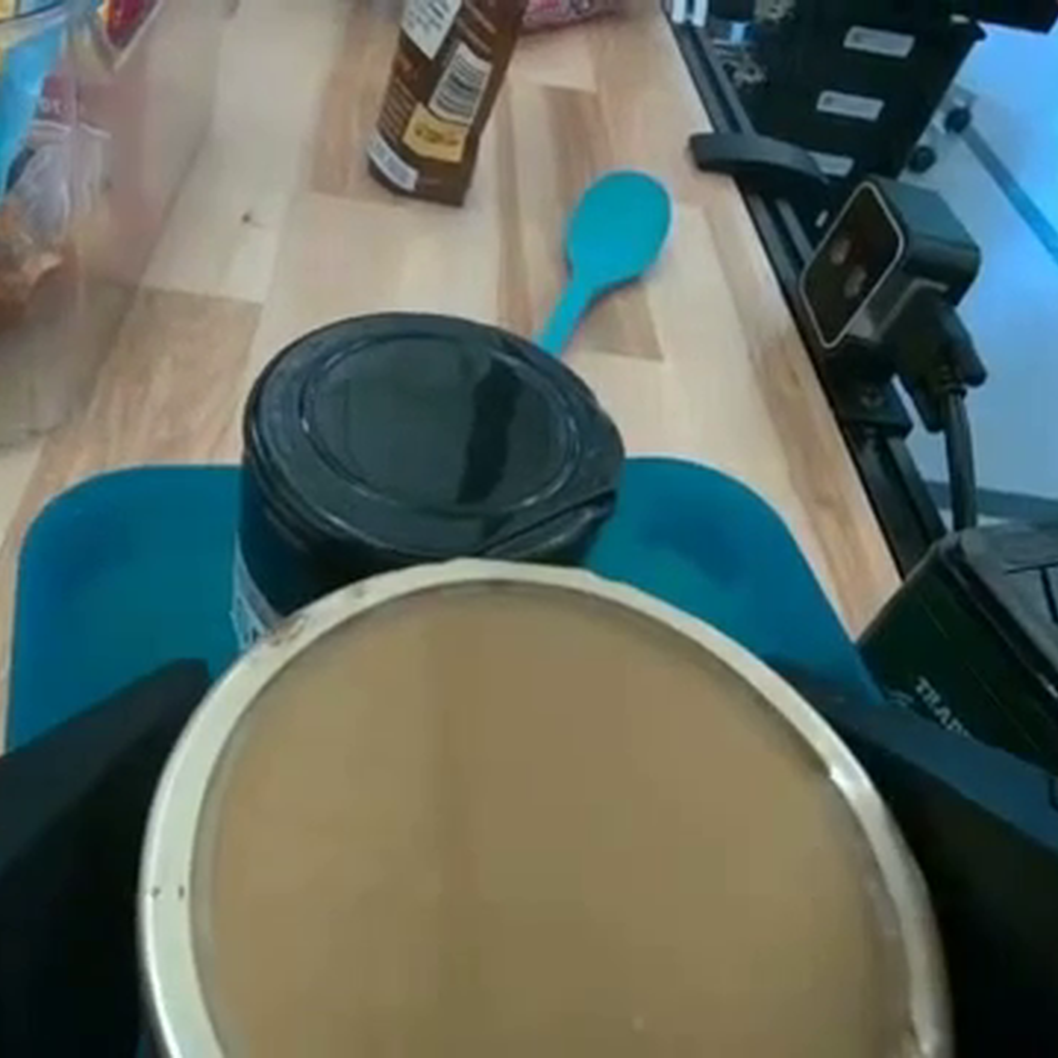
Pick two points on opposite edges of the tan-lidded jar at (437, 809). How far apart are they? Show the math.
True size ≈ 5.6 cm
Edges: (154, 809), (883, 809)
Size in the image = 883 - 154 = 729 px
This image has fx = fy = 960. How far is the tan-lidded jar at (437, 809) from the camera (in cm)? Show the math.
Depth = focal length * true size / size in the image = 960 * 5.6 / 729 = 7.4 cm
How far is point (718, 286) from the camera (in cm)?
35.0
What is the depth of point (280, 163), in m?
0.37
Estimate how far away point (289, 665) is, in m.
0.08
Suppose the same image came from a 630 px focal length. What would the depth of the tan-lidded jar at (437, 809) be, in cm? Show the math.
Depth = focal length * true size / size in the image = 630 * 5.6 / 729 = 4.8 cm
